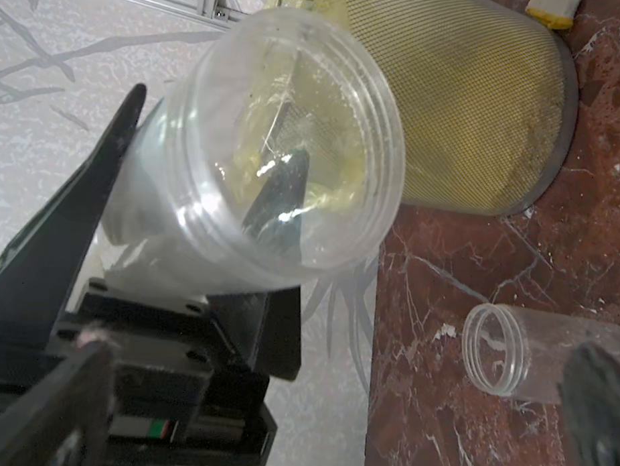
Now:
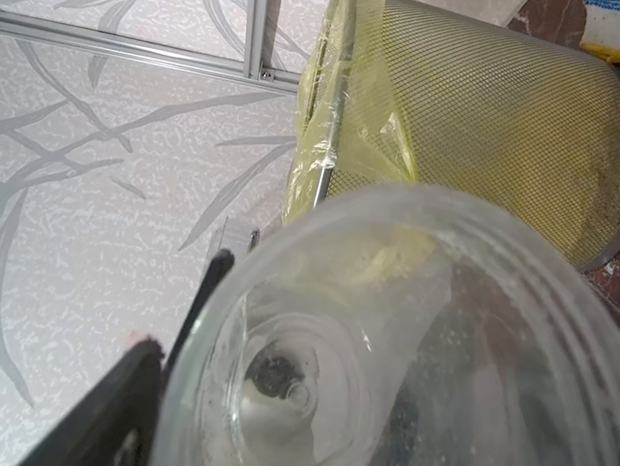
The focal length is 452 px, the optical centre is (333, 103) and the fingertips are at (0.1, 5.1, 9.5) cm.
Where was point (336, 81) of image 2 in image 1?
[297, 21]
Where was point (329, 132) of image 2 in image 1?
[289, 67]
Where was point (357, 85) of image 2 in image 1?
[317, 26]
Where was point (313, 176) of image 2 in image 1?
[269, 109]
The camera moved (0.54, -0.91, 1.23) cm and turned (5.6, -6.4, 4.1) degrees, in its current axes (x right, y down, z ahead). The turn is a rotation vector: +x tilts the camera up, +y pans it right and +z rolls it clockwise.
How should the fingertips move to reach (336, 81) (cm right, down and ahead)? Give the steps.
Same point in image 1: (297, 21)
Lens distortion: small, but non-square pixels can throw off triangulation
Estimated depth ≈ 32.5 cm
Right of the camera = (x - centre x) × depth / focal length = (336 - 333) × 32.5 / 452 = 0.2 cm
Down from the camera = (y - centre y) × depth / focal length = (81 - 103) × 32.5 / 452 = -1.6 cm
From the fingertips = (right, down, depth) - fingertips = (0.2, -1.6, 32.5) - (0.1, 5.1, 9.5) = (0.1, -6.7, 23.0) cm
Between the fingers? no
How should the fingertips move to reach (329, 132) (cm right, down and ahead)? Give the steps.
Same point in image 1: (289, 67)
Lens distortion: small, but non-square pixels can throw off triangulation
Estimated depth ≈ 31.6 cm
Right of the camera = (x - centre x) × depth / focal length = (329 - 333) × 31.6 / 452 = -0.3 cm
Down from the camera = (y - centre y) × depth / focal length = (132 - 103) × 31.6 / 452 = 2.0 cm
From the fingertips = (right, down, depth) - fingertips = (-0.3, 2.0, 31.6) - (0.1, 5.1, 9.5) = (-0.4, -3.1, 22.1) cm
Between the fingers? no
